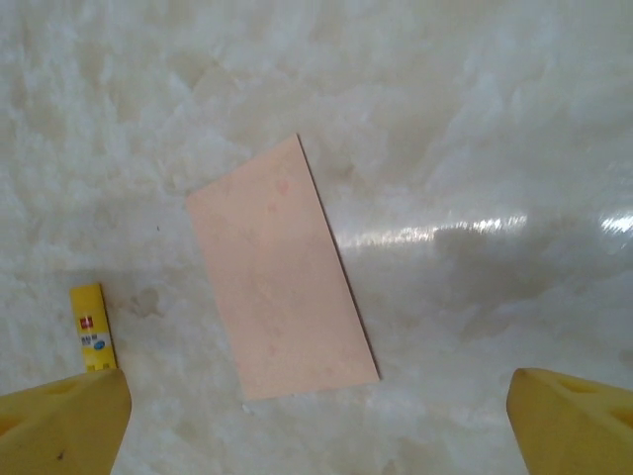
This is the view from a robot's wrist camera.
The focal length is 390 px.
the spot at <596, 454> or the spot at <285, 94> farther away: spot at <285, 94>
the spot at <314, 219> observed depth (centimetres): 24.6
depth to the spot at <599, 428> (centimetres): 6.5
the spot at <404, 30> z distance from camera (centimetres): 20.8
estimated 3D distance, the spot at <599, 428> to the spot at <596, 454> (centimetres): 0.5
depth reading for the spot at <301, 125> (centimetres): 24.5
